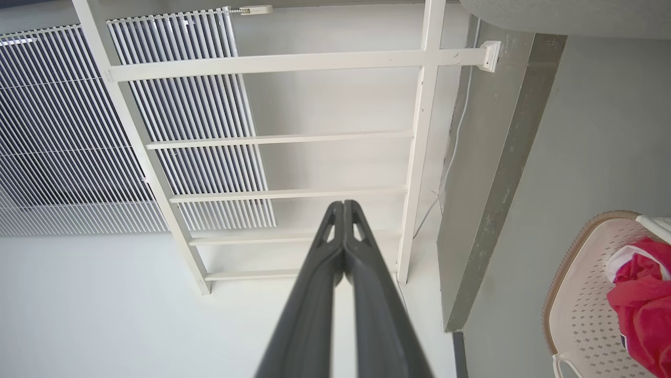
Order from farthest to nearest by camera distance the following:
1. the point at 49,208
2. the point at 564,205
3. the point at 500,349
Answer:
the point at 49,208 → the point at 500,349 → the point at 564,205

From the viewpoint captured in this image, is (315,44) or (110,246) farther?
(110,246)

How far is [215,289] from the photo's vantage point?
3.546 feet

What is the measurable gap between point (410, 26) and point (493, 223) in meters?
0.668

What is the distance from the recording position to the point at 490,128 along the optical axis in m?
0.645

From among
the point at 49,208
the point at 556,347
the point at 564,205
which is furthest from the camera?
the point at 49,208

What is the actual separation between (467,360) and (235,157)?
1.150m

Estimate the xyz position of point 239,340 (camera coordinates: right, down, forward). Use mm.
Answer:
(-390, 620, 1031)

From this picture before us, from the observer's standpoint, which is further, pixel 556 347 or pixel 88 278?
pixel 88 278

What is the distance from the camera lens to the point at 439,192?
97.8 centimetres

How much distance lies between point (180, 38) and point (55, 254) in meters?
1.176

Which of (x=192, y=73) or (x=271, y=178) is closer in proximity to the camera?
(x=192, y=73)

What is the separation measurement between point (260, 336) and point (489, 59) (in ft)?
4.005

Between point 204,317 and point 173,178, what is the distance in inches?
23.32

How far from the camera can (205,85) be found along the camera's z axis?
748mm

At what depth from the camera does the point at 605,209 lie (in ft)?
1.432

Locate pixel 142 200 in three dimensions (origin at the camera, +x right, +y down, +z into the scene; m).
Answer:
(-0.797, 0.050, 1.046)

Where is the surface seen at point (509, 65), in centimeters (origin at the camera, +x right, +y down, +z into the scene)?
(38.8, -27.4, 56.1)

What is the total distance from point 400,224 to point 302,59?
28.90 inches

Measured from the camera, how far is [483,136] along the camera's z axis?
2.226 ft

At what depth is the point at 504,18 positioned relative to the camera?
0.302 m

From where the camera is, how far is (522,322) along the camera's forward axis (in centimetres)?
66.3

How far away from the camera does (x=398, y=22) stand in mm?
805
